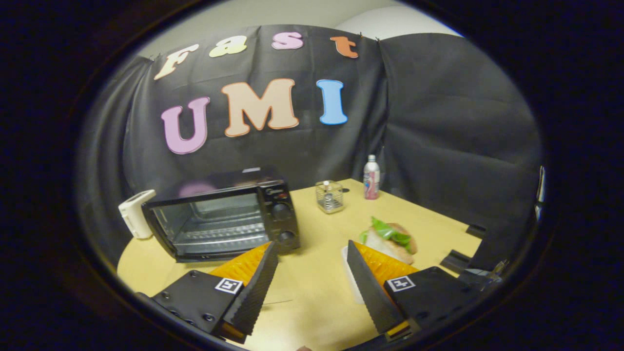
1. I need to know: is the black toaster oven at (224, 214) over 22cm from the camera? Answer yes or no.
yes
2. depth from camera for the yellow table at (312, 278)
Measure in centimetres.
about 25.8cm
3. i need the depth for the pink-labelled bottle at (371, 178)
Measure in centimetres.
about 60.9cm
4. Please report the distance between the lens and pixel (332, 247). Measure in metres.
about 0.355m
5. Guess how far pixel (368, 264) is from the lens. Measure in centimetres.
about 9.5cm
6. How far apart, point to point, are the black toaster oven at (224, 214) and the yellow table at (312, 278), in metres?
about 0.328m
